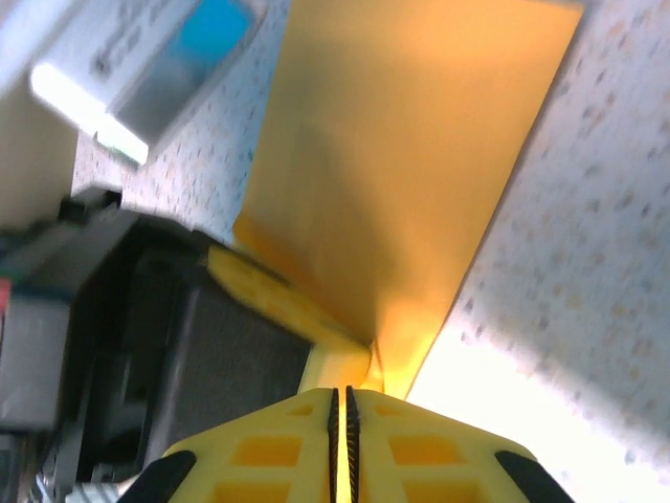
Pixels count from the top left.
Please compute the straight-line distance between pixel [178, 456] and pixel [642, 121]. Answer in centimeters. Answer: 11.2 centimeters
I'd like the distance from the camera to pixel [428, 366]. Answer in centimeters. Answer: Depth: 12.7 centimeters.
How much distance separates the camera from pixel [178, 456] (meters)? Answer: The camera is 0.061 meters from pixel [178, 456].
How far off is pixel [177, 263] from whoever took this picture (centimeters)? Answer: That's 10.4 centimeters.
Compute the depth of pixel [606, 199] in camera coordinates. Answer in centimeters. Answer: Approximately 9.4 centimeters.
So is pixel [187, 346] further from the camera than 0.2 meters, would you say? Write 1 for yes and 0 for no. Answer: 0
